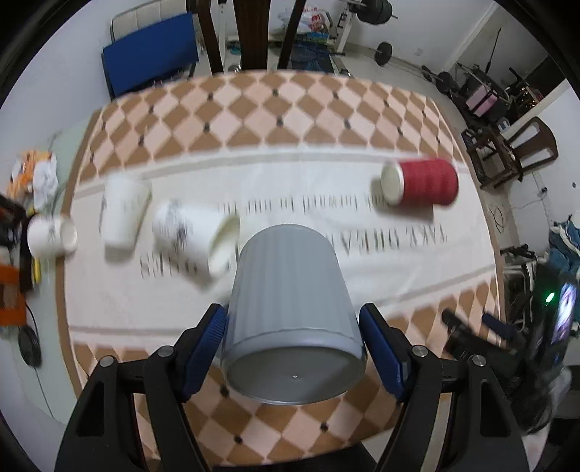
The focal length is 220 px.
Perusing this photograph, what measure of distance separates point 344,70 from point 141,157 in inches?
67.70

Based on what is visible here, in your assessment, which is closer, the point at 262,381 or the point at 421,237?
the point at 262,381

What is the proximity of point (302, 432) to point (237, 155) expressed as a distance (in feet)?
1.297

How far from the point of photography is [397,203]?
0.922 ft

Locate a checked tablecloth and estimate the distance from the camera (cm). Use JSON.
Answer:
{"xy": [253, 108], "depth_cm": 31.6}

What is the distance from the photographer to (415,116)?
378mm

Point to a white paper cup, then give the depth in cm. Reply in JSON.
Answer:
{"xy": [123, 214], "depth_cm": 21.3}

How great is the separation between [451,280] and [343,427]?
0.288 m

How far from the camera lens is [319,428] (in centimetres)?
22.6

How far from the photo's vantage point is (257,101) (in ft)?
1.053

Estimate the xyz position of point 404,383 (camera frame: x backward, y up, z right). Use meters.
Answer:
(-0.061, -0.049, 0.040)

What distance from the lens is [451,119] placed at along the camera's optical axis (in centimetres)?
150.7

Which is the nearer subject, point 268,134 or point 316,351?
point 316,351

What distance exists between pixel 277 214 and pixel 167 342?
0.217 meters

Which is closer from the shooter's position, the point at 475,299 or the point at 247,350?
the point at 247,350

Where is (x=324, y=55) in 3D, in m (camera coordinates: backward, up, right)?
(-1.156, 1.365, 0.240)

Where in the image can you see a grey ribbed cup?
[290,301]

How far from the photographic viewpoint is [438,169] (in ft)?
0.818

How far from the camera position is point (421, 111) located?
389mm

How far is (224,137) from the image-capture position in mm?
297
